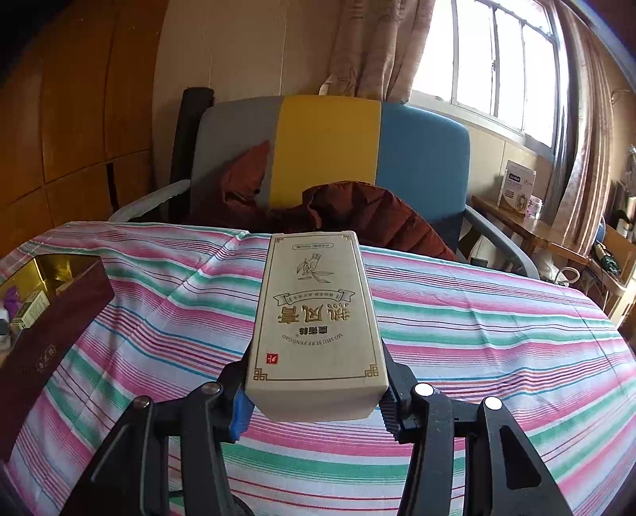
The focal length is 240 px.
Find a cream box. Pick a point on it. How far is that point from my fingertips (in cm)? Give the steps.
Where the fingertips would meet: pixel (318, 344), depth ≈ 12.9 cm
Cream box: pixel (317, 357), depth ≈ 8.6 cm
Forward = object depth - fingertip depth = 8.6 - 12.9 = -4.3 cm
Right of the fingertips ≈ -0.1 cm
Down from the fingertips ≈ -0.7 cm
Straight-line distance = √(forward² + right² + down²) = √((-4.3)² + (-0.1)² + (-0.7)²) = 4.4 cm
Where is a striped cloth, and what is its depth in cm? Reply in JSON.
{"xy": [473, 332], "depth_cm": 23.5}
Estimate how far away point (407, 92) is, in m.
0.73
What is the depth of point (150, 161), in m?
1.09
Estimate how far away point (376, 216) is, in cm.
50.7
